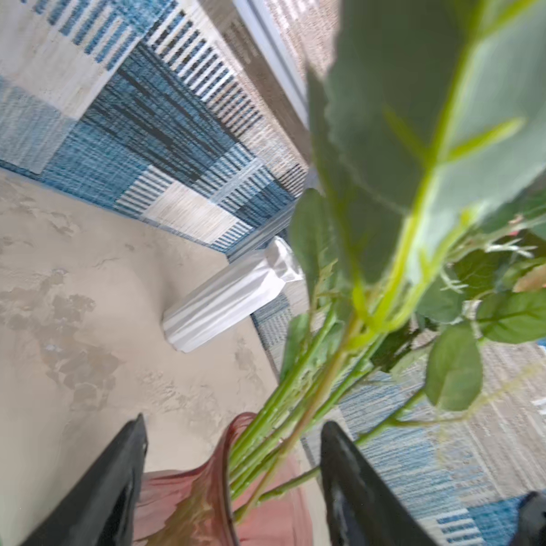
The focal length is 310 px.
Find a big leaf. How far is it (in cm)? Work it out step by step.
Pixel: (455, 370)
Edges: (449, 410), (461, 322)
Size in the image = sqrt((461 - 449)^2 + (410 - 322)^2) = 89 px
Real size: about 5.0 cm
Distance = focal length * real size / size in the image = 310 * 5.0 / 89 = 17.4 cm
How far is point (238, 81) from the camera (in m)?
0.489
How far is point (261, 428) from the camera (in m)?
0.199
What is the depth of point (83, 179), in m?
0.517
